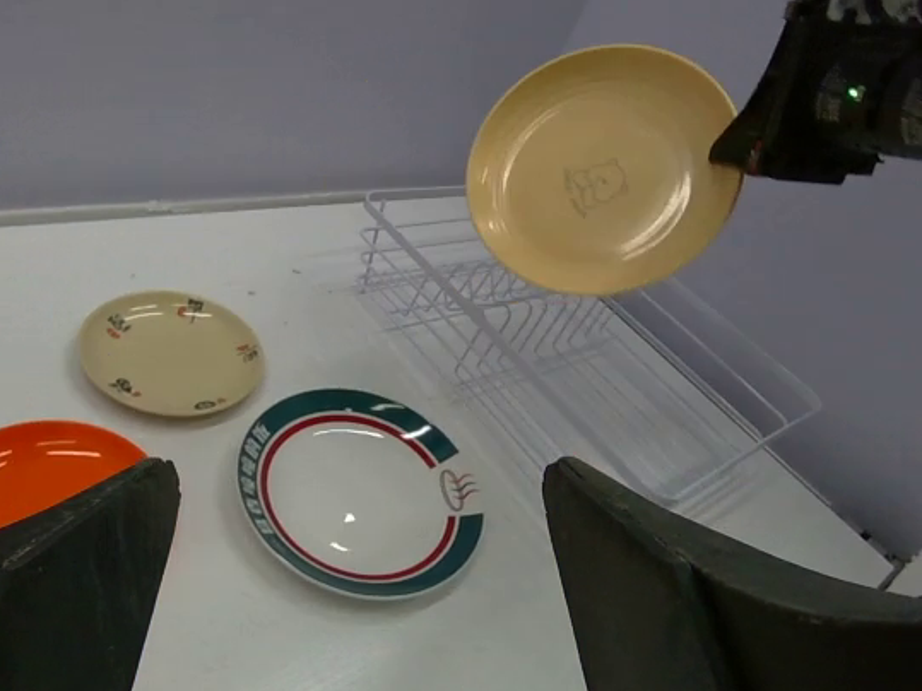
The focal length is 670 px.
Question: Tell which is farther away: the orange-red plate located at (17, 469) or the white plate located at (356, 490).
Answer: the white plate

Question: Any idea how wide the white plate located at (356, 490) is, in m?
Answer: 0.193 metres

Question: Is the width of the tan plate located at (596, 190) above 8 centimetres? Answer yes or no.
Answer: yes

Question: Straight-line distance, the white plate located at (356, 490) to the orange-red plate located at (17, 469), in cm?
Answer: 24.3 centimetres

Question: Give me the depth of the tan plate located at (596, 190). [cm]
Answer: 50.3 centimetres

